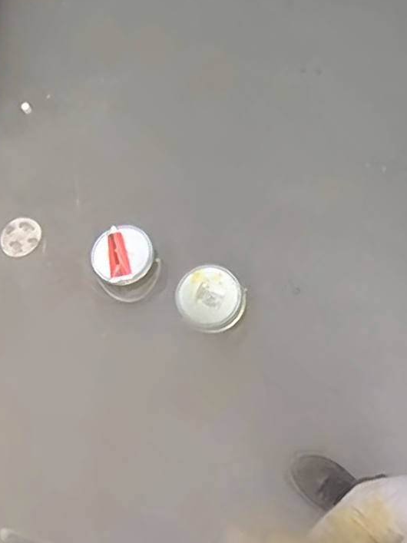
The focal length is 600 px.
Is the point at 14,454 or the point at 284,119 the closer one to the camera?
the point at 14,454

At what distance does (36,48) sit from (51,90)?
130 millimetres

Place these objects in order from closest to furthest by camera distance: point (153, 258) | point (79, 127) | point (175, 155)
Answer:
point (153, 258) → point (79, 127) → point (175, 155)

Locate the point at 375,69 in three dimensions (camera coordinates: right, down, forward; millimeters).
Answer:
(523, -614, 1834)

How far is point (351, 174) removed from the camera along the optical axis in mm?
1766

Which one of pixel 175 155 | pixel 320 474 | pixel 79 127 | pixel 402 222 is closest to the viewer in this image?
pixel 320 474

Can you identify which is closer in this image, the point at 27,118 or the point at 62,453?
the point at 62,453

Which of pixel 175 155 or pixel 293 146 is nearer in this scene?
pixel 293 146

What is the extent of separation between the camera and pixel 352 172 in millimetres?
1765

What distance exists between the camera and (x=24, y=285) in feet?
5.658

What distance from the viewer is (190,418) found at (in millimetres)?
1666

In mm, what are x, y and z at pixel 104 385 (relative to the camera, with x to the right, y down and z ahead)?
(-274, 315, 1646)

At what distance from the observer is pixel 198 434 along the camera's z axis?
1.646m

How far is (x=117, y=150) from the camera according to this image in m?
1.859

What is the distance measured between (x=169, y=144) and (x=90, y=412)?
3.152 ft

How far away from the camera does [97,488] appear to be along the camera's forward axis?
64.02 inches

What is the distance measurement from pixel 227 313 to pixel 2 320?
2.345 ft

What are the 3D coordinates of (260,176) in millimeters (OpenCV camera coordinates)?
(181, -300, 1896)

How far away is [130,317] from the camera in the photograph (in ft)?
5.526

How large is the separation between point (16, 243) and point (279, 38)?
107.7cm

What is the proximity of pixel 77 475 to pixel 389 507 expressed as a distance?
1.453m

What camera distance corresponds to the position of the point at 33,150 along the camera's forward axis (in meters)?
1.862

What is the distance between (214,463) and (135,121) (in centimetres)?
118.3
